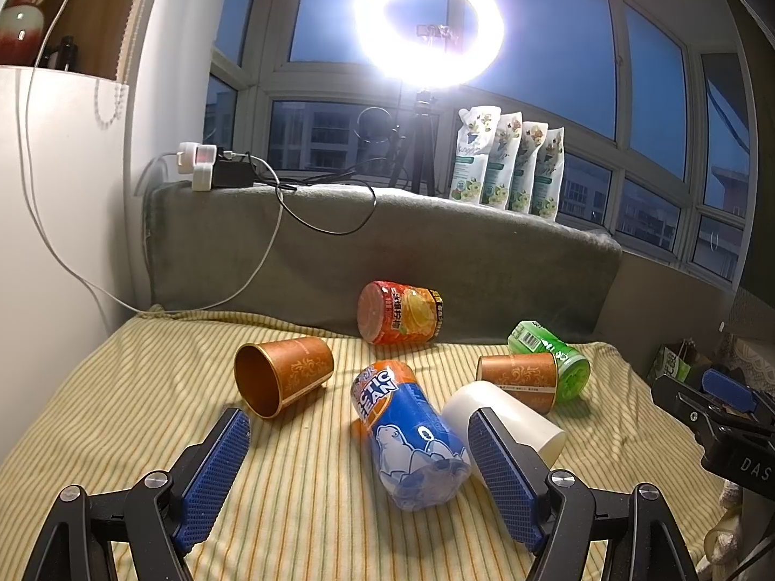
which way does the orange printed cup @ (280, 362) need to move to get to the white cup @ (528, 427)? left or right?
right

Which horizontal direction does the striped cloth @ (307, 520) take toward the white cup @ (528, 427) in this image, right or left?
right

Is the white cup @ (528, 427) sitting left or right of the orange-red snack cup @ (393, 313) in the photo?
right

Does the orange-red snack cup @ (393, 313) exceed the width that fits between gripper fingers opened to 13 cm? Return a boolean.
false

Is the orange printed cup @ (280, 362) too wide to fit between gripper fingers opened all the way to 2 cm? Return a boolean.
true

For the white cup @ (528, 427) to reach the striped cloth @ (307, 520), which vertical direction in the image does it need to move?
down

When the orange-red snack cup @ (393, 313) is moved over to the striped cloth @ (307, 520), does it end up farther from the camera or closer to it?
closer

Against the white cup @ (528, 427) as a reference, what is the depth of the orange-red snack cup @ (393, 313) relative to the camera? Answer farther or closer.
farther

